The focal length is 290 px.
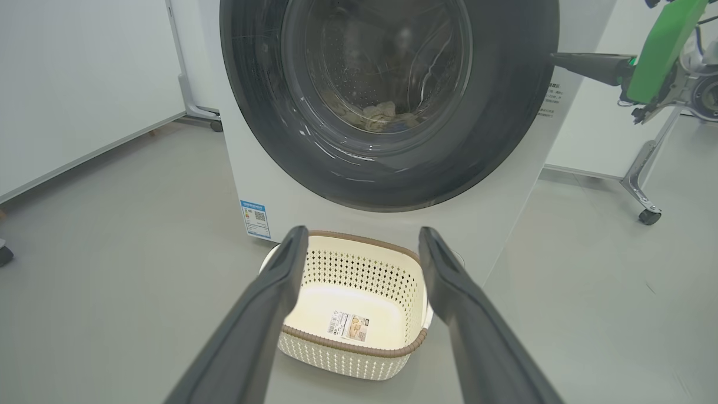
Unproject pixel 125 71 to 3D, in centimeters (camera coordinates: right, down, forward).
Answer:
(-87.4, -48.8, 103.8)

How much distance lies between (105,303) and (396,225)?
2.071 ft

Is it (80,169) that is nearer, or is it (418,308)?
(418,308)

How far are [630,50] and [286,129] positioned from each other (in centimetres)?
104.6

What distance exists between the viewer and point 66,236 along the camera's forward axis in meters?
0.747

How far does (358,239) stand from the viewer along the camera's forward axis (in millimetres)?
592

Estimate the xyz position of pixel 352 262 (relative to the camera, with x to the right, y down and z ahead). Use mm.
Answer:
(-14, 130, 620)

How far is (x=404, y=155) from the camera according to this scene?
19.17 inches

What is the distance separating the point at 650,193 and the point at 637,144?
27.3 cm

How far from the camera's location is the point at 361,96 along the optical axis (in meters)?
0.520

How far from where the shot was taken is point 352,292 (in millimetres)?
640

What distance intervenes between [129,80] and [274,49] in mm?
980

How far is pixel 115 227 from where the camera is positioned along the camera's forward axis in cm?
78.4

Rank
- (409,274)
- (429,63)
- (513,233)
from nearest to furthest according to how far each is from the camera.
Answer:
(429,63) → (409,274) → (513,233)

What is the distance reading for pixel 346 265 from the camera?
0.628 meters

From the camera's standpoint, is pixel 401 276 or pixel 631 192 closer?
pixel 401 276

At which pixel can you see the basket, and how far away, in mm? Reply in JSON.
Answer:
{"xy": [351, 270], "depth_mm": 629}

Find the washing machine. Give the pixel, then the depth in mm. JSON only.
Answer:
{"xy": [269, 181], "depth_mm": 616}

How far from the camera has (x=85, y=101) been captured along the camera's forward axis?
93.1 centimetres
